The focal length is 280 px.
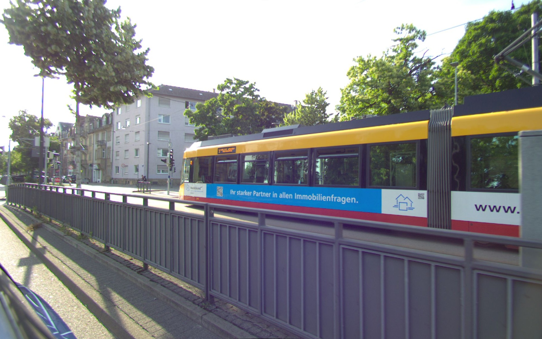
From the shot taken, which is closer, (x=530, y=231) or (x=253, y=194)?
(x=530, y=231)

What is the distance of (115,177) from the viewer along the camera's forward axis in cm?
5612

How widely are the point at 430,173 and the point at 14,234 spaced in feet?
34.5

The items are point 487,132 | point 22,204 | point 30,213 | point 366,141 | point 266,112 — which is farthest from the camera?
point 266,112

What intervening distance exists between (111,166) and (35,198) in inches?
2175

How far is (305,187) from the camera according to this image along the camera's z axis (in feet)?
30.6

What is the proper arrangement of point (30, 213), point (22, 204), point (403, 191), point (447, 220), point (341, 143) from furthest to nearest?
point (22, 204) > point (30, 213) > point (341, 143) > point (403, 191) > point (447, 220)

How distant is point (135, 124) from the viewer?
50729 millimetres

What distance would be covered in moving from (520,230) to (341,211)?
13.0 feet

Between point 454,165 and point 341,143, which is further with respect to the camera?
point 341,143

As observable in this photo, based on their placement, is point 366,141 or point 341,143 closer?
point 366,141

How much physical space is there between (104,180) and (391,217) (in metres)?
64.5

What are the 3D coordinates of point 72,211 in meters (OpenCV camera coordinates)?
(-4.12, 0.88, 5.99)

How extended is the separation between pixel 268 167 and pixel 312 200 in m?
2.23

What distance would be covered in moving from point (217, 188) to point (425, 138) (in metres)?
8.42

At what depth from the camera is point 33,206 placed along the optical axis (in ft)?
29.8

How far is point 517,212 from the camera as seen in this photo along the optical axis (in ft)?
19.1

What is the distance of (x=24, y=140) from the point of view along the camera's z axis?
44.0 metres

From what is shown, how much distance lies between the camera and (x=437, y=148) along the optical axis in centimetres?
692

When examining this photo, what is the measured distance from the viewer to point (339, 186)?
8479 millimetres

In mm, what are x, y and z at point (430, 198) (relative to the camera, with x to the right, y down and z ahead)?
(4049, 712, 6957)

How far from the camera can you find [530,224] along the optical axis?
566 cm

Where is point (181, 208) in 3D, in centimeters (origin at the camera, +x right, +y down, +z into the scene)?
(-431, 196, 1413)
